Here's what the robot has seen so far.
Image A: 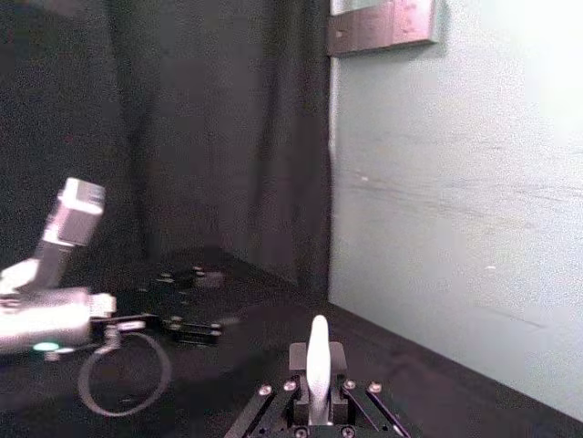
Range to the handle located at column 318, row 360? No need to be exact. 14 centimetres
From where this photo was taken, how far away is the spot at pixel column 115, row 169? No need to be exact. 75 centimetres
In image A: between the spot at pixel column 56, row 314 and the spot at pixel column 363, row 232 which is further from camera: the spot at pixel column 363, row 232
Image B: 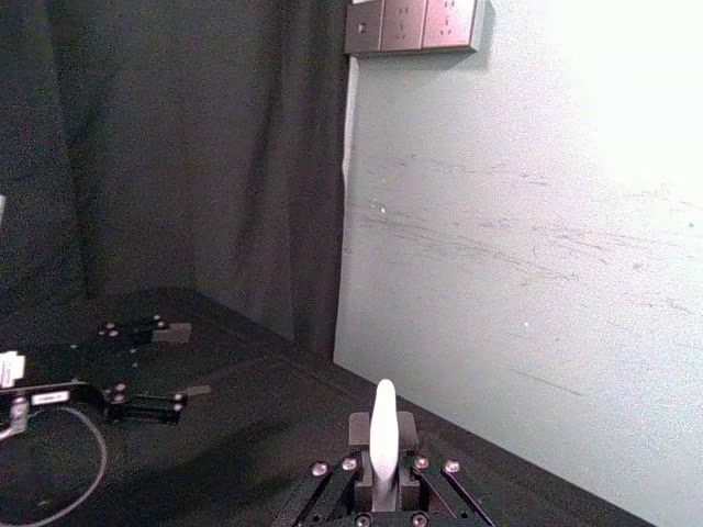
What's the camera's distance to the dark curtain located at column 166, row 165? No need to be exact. 77 centimetres
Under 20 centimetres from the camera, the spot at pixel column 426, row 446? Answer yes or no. no
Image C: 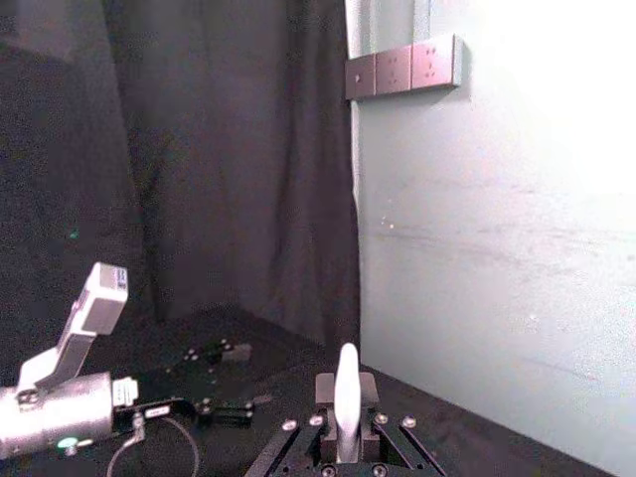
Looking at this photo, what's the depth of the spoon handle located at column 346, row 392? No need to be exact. 14 centimetres
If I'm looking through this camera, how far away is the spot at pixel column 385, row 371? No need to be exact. 103 centimetres
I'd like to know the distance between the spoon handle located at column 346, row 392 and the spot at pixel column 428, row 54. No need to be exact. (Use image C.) 77 centimetres
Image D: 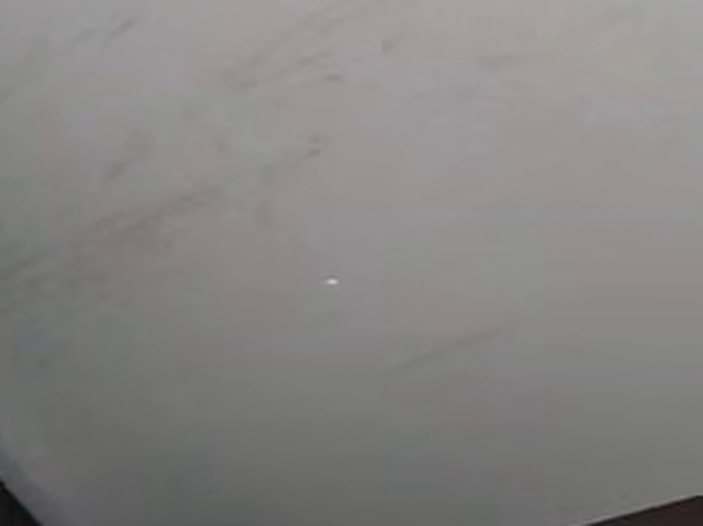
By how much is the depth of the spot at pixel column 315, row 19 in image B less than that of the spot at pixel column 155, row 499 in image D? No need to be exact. 12 centimetres
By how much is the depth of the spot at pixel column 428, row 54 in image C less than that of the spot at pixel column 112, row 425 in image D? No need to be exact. 14 centimetres
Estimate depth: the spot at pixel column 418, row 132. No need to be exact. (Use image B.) 81 centimetres
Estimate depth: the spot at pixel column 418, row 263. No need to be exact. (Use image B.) 86 centimetres
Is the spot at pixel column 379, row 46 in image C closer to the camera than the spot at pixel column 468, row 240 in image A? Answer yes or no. no
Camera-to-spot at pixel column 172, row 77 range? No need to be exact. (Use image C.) 76 centimetres
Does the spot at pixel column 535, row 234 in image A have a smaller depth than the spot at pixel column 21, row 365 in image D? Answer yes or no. yes
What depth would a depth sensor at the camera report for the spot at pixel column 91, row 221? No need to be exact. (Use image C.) 73 centimetres
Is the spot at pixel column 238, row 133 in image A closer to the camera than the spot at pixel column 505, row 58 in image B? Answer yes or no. no
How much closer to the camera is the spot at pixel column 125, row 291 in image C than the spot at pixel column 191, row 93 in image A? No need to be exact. 49 centimetres
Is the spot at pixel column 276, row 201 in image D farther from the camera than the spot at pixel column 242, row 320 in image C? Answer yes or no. no
